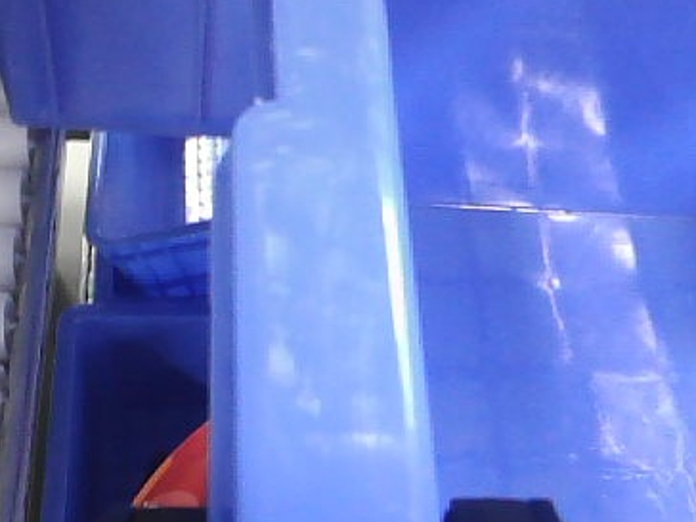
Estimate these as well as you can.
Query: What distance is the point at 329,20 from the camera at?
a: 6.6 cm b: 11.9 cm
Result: b: 11.9 cm
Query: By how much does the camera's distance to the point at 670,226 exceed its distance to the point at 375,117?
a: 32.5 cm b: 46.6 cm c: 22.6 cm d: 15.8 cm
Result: c: 22.6 cm
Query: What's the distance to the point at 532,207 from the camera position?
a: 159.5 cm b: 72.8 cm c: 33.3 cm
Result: c: 33.3 cm
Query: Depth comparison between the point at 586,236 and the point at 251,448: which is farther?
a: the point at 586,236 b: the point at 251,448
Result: a: the point at 586,236
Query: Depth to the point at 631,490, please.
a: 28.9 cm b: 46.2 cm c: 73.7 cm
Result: a: 28.9 cm
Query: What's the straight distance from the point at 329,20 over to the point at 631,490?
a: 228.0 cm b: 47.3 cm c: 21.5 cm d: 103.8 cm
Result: c: 21.5 cm
